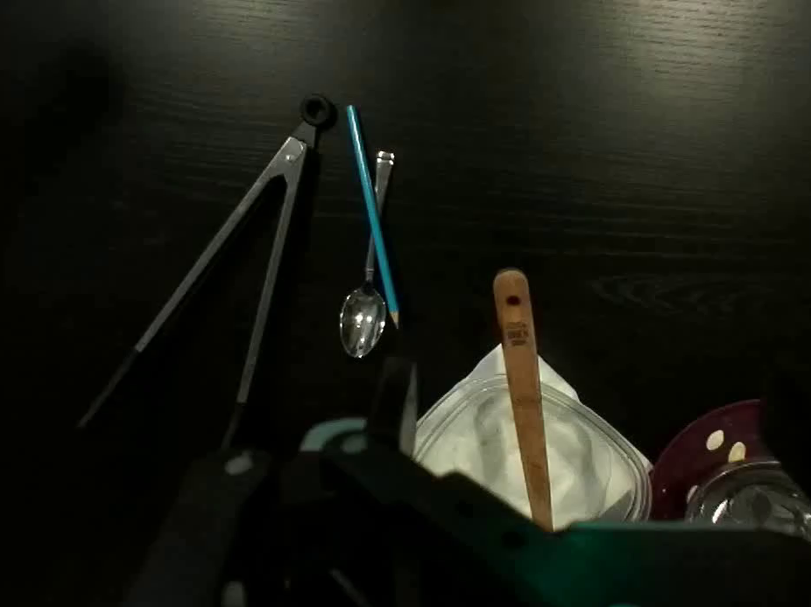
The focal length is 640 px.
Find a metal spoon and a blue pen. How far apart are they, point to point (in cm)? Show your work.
Metal spoon: pixel (363, 316), depth ≈ 52.2 cm
Blue pen: pixel (351, 112), depth ≈ 48.8 cm
Offset in the image plane ≈ 15.5 cm
Depth offset = 52.2 - 48.8 = 3.4 cm
Distance = √(offset in the image plane² + depth offset²) = √(15.5² + 3.4²) = 15.9 cm
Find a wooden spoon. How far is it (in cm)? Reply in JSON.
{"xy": [511, 285], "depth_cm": 40.5}
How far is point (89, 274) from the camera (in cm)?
54.3
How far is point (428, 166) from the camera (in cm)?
49.7
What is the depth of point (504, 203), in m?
0.497
